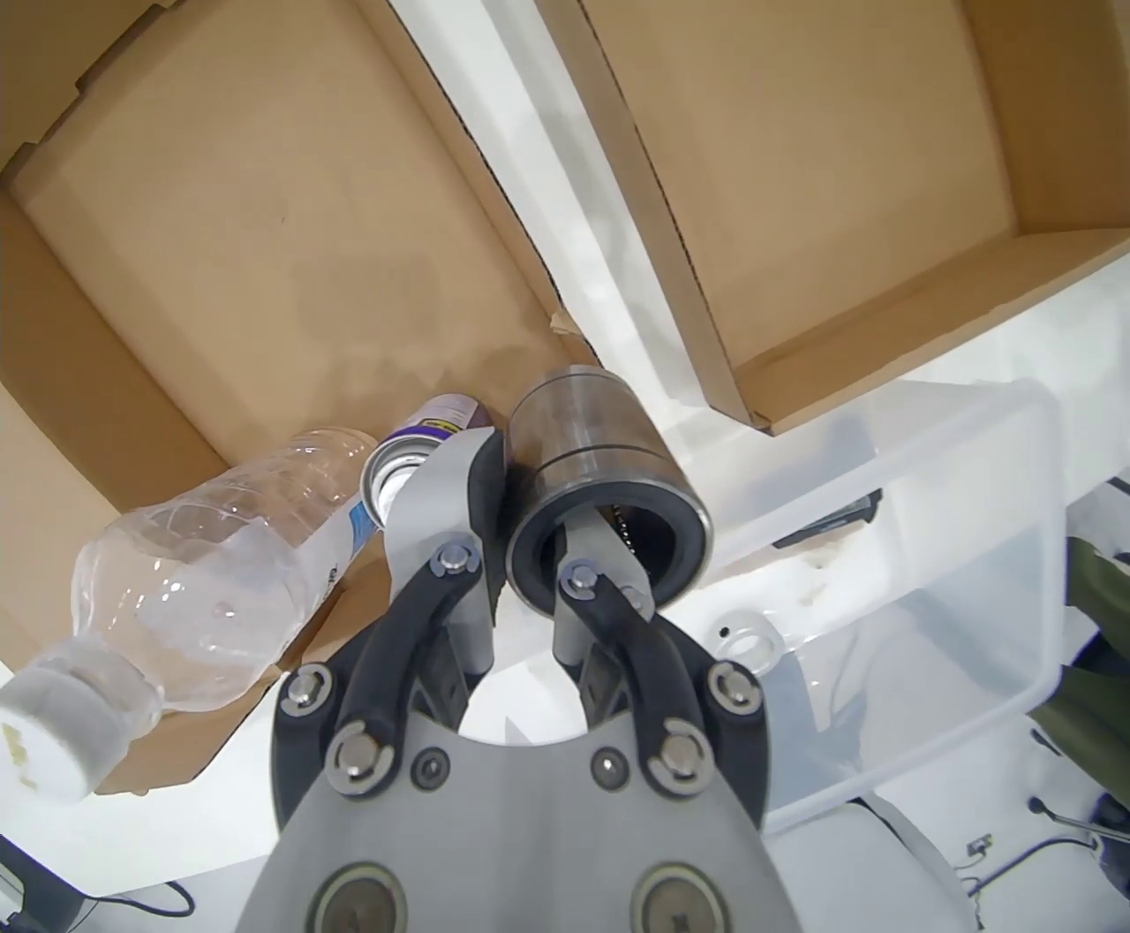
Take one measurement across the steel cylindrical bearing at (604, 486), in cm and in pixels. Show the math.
Real span ≈ 5.2 cm
Edge pixels: (505, 494), (689, 481)
Span in the image = √((689 - 505)² + (494 - 481)²) = 184 px
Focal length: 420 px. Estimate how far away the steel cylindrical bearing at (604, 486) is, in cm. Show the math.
Distance = focal length · real span / span in the image = 420 · 5.2 / 184 = 11.9 cm
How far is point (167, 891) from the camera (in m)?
1.233
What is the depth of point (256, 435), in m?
0.237
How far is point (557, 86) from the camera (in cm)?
18.8
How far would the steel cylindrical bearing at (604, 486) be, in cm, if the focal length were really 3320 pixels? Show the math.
Distance = focal length · real span / span in the image = 3320 · 5.2 / 184 = 93.8 cm
